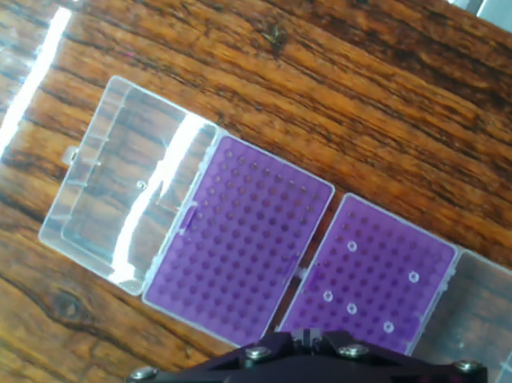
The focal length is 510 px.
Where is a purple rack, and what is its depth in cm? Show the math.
Pixel: (259, 202)
Endpoints: (198, 327), (280, 158)
Apparent span = √((280 - 198)² + (327 - 158)²) = 188 px
Physical span ≈ 12.2 cm
Depth = focal length · physical span / apparent span = 510 · 12.2 / 188 = 33.1 cm
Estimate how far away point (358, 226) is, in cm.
33.0
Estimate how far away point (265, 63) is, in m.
0.371
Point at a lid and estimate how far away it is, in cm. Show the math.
Pixel: (134, 161)
Endpoints: (80, 264), (166, 102)
Apparent span = √((166 - 80)² + (264 - 102)²) = 183 px
Physical span ≈ 13.1 cm
Depth = focal length · physical span / apparent span = 510 · 13.1 / 183 = 36.5 cm
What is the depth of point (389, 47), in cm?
37.0
